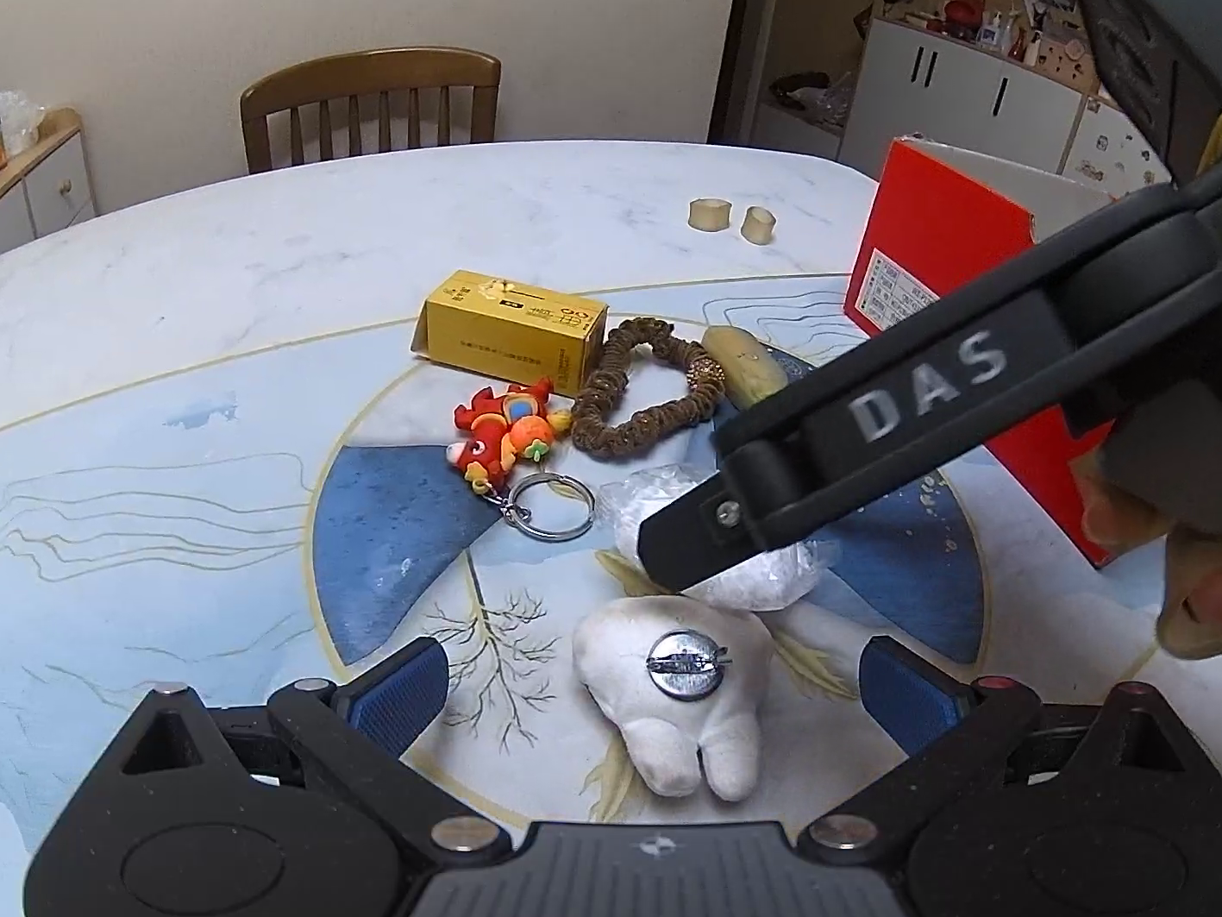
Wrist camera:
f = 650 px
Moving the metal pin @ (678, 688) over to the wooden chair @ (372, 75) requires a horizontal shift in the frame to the left.
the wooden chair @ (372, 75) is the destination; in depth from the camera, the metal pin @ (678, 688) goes farther
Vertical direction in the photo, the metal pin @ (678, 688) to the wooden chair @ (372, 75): up.
